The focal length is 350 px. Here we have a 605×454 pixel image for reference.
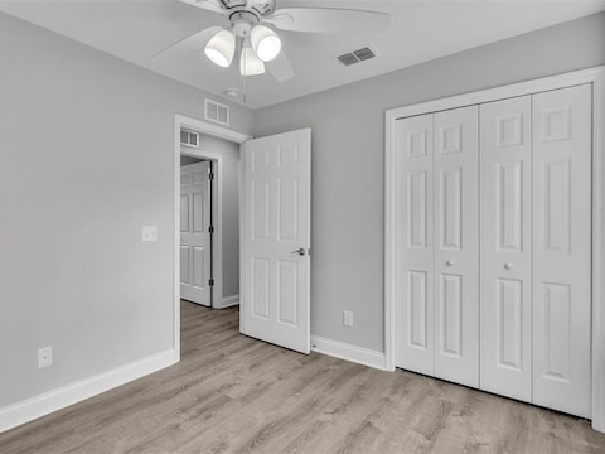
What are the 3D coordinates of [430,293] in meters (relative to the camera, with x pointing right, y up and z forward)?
(0.94, -0.49, 2.61)

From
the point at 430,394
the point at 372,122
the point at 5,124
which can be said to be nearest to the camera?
the point at 5,124

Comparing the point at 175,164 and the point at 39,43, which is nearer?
the point at 39,43

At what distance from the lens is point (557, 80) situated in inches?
83.1

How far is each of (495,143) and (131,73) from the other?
8.58 feet

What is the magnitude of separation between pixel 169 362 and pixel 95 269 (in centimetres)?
98

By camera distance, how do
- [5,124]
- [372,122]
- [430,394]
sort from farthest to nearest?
[372,122], [430,394], [5,124]

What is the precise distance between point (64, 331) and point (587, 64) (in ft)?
11.7

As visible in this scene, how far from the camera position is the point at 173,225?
2.87 m

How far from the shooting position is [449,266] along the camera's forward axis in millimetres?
2516

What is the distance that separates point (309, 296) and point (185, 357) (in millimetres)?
1172

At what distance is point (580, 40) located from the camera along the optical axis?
6.79 ft

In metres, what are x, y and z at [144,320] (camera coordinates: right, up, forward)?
(-1.22, -0.72, 2.70)

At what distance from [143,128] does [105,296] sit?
1275 mm

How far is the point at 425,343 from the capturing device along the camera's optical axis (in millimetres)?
2639

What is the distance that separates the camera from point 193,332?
3.66m

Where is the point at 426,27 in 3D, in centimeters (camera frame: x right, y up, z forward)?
(75, 121, 215)

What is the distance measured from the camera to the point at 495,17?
2062 millimetres

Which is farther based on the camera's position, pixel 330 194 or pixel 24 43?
pixel 330 194

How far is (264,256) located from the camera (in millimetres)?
3378

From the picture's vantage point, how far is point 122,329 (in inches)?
101

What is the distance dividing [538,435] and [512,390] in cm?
38

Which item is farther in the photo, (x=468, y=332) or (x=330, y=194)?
(x=330, y=194)
